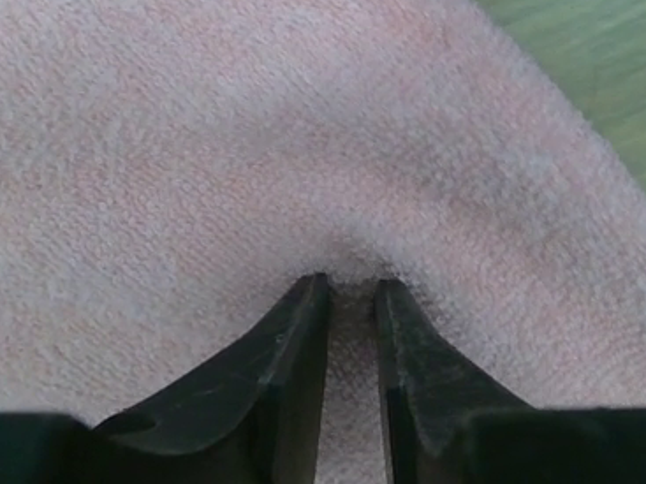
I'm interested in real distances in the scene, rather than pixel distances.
[request] How long would a straight line from the spot at <625, 198> to the spot at <296, 469> be?
[reply] roughly 3 inches
[request] Checking: how far is the spot at <226, 352> from my camera right now?
[reply] roughly 4 inches
[request] Distance of the spot at <368, 46> from the lens?
[reply] roughly 5 inches
[request] Estimate how far from the lens the spot at <296, 469> is.
[reply] roughly 4 inches
[request] Which one is closer to the lens, the spot at <465, 447> or the spot at <623, 120>, in this image?
[reply] the spot at <465, 447>
[request] Estimate depth: the spot at <4, 80>.
[reply] roughly 5 inches
[request] In this picture, how far from the camera is the spot at <625, 198>?
[reply] roughly 5 inches
